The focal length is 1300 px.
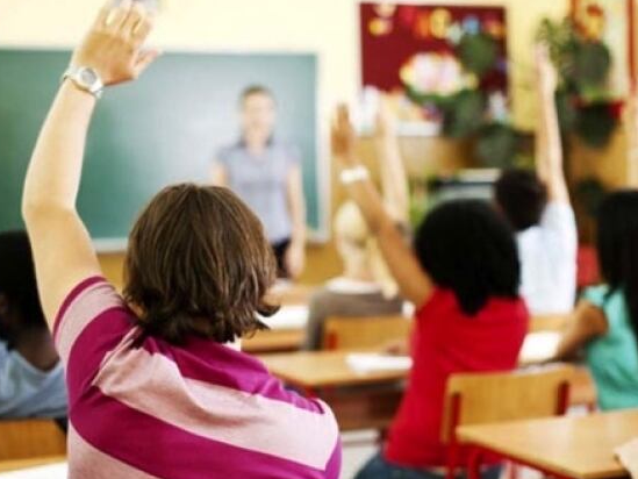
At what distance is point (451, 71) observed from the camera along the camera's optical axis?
30.8ft

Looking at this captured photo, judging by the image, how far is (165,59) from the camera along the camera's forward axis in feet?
27.2

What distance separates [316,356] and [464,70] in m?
5.19

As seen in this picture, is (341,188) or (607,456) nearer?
(607,456)

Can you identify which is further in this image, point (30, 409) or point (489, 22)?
point (489, 22)

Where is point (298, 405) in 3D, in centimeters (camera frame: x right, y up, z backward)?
(-3, -24, -187)

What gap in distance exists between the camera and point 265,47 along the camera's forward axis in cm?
869

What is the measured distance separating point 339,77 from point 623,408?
209 inches

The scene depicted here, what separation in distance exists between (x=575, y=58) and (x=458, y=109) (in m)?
0.88

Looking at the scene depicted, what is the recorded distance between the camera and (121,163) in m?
8.29

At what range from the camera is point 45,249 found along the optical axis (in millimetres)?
1847

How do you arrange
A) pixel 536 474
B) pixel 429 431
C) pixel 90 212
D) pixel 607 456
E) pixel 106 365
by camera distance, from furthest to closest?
pixel 90 212 → pixel 536 474 → pixel 429 431 → pixel 607 456 → pixel 106 365

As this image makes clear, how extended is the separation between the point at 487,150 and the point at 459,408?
19.1 ft

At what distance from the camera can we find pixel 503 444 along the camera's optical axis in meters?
2.98

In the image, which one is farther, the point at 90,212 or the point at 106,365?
the point at 90,212

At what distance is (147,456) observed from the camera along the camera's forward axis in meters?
1.77

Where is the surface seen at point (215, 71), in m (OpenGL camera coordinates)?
(-0.67, 1.09, -8.44)

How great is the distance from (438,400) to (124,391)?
1972 mm

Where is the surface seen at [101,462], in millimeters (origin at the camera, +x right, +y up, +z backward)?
(-299, -306, -1787)

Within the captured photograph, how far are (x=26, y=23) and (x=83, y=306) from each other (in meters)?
6.50

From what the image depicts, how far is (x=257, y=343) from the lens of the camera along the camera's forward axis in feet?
17.6

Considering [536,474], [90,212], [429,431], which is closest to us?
[429,431]

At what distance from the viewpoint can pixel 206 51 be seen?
8425 mm
